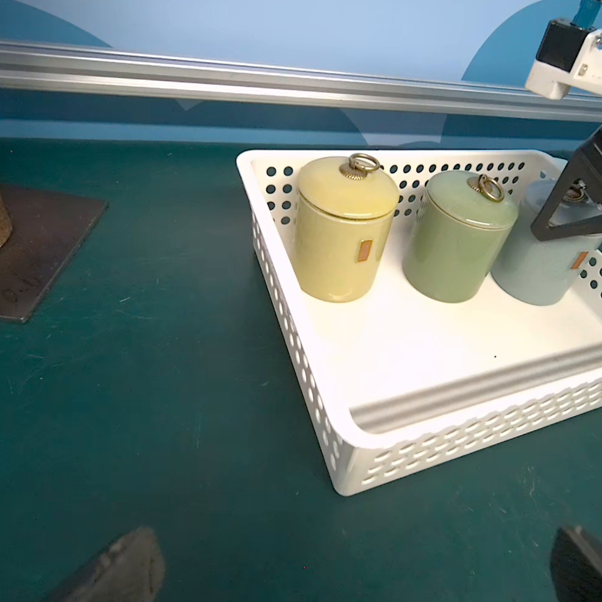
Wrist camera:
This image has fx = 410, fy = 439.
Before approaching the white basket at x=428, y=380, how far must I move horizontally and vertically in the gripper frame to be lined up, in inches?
To line the gripper up with the white basket at x=428, y=380 in its own frame, it should move 2.1 inches to the right and 3.9 inches down.
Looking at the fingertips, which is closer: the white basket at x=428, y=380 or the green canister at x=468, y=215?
That would be the white basket.
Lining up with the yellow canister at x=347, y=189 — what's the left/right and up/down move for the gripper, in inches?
It needs 0.3 inches to the left and 0.9 inches up.
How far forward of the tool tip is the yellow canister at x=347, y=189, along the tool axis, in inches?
Roughly 9.3 inches ahead of the tips.
